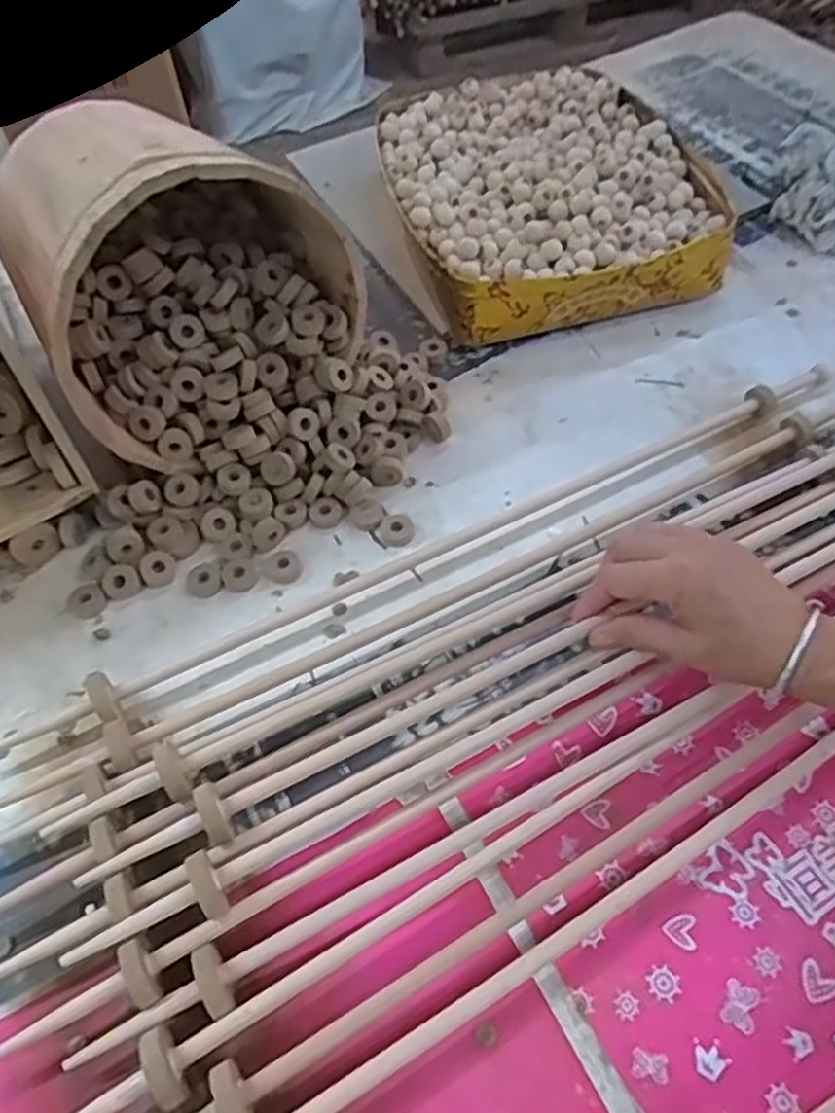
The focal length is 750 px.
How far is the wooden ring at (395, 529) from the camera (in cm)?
57.4
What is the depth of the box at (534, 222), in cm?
75.2
